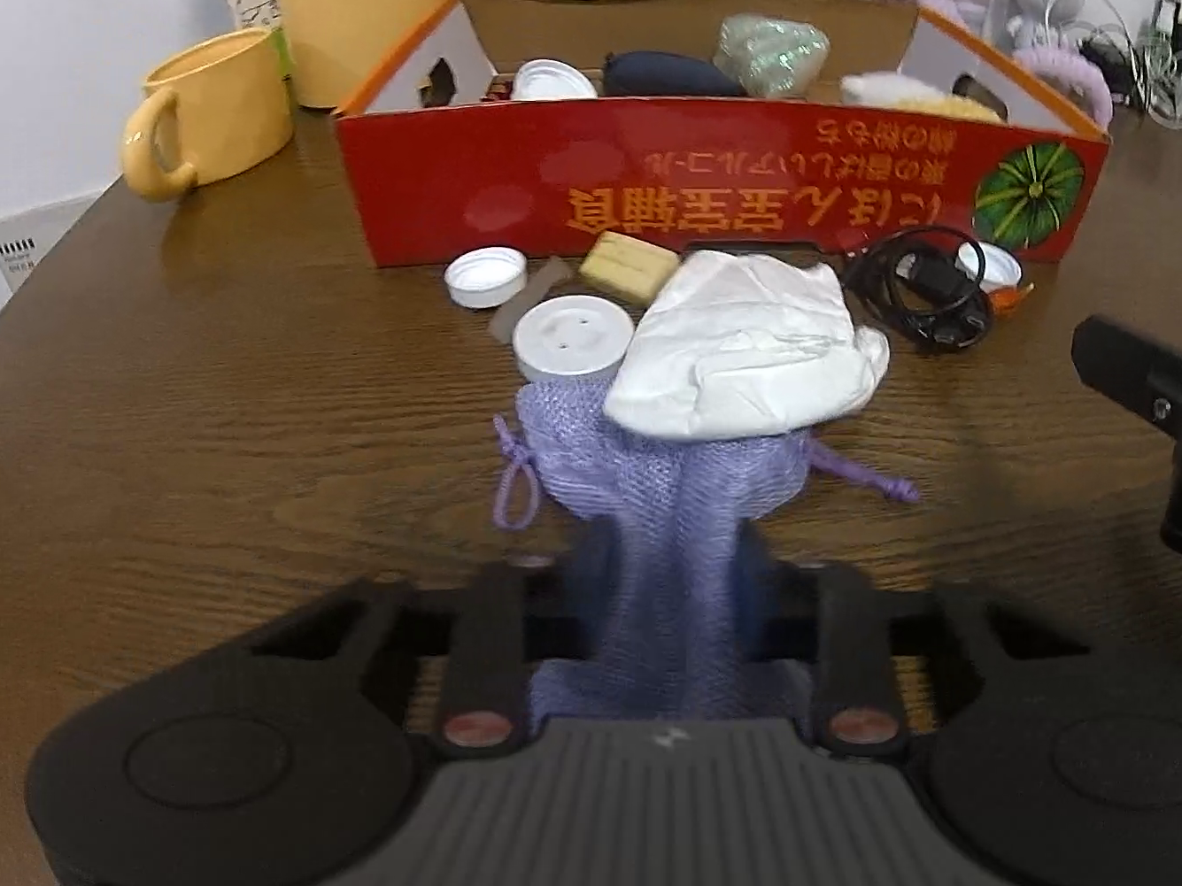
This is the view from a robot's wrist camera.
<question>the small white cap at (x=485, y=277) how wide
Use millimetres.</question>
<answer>Around 31 mm.</answer>
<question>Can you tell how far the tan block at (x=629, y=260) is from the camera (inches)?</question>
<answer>Around 9.5 in.</answer>
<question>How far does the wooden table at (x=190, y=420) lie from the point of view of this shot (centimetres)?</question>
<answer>Around 19.4 cm.</answer>
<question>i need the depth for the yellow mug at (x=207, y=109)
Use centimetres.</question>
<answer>Around 29.3 cm.</answer>
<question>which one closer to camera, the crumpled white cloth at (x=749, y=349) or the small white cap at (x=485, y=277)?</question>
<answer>The crumpled white cloth.</answer>
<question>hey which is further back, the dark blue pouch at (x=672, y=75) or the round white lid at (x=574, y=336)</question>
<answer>The dark blue pouch.</answer>
